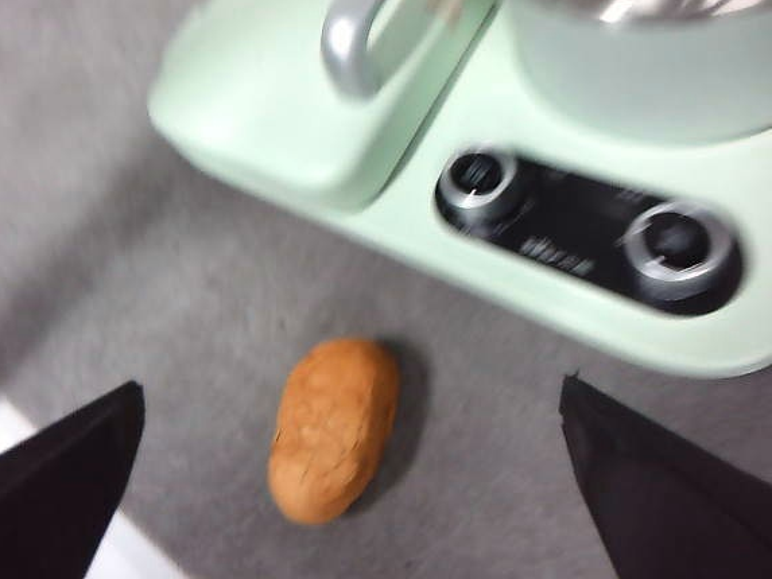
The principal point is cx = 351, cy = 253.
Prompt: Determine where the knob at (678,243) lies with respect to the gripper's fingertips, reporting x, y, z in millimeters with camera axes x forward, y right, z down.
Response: [112, 125, -34]

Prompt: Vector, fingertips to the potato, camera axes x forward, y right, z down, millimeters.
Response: [167, -7, 41]

